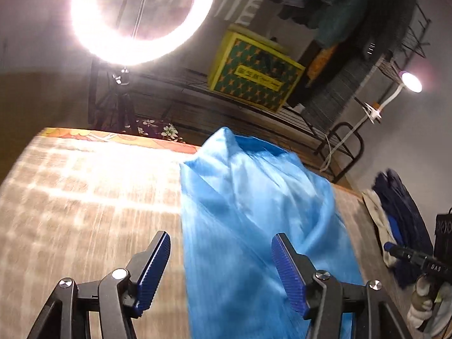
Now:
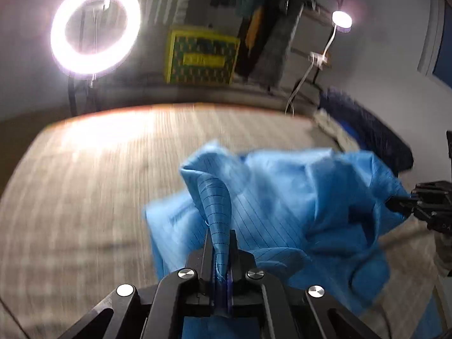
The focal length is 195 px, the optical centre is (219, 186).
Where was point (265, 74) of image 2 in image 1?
[320, 117]
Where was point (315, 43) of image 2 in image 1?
[367, 88]
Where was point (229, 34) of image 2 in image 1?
[291, 55]
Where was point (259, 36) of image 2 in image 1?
[326, 70]
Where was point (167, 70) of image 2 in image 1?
[213, 75]
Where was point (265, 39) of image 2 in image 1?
[332, 76]
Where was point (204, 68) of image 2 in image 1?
[257, 86]
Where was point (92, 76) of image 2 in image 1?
[122, 68]
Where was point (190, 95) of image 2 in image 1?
[227, 105]
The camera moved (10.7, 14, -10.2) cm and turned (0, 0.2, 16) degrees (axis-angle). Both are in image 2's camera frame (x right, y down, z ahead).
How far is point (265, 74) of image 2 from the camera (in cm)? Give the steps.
Same point in image 1: (320, 117)
Lens distortion: too large to triangulate
Depth ≈ 81.6 cm
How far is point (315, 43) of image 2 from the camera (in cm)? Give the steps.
Same point in image 1: (367, 88)
Lens distortion: too large to triangulate
Depth ≈ 120.2 cm
